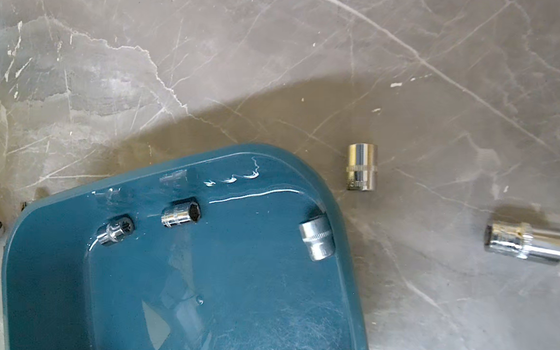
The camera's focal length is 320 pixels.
Measured in 3D, the distance from the spot at column 190, row 309 to the spot at column 485, row 334 is eighteen centimetres.
The distance between the lens and the spot at column 327, row 334 is twenty centimetres.
In terms of distance to the camera, between the spot at column 485, row 334 and the spot at column 190, row 309 the larger belongs to the spot at column 190, row 309.
The spot at column 559, row 221 and the spot at column 72, row 225 differ in depth, and the closer of them is the spot at column 559, row 221.
From the lens, the spot at column 395, row 217 is about twenty centimetres away.
